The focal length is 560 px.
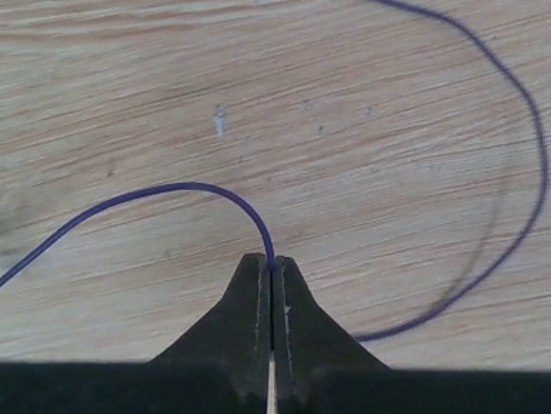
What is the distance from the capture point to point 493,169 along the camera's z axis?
0.627 feet

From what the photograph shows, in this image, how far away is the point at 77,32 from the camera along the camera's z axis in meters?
0.167

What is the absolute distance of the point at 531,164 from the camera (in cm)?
19.3

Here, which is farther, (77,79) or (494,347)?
(494,347)

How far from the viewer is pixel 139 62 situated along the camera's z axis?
0.171 m

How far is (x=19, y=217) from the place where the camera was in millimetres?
170

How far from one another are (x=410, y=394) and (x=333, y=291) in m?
0.155

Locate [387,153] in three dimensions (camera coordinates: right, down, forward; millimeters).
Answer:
(37, -18, 185)

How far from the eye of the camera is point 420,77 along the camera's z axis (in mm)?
184

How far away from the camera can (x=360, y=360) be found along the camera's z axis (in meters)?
0.080

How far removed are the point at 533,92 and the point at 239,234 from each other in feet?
0.368

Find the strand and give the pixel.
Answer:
(116, 200)

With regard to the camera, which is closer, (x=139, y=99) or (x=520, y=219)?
(x=139, y=99)

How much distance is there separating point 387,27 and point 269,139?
2.10 inches

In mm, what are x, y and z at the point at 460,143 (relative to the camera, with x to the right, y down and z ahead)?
(63, -22, 188)

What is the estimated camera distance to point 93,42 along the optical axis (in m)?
0.168

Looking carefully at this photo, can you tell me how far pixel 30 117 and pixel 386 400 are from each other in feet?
0.529
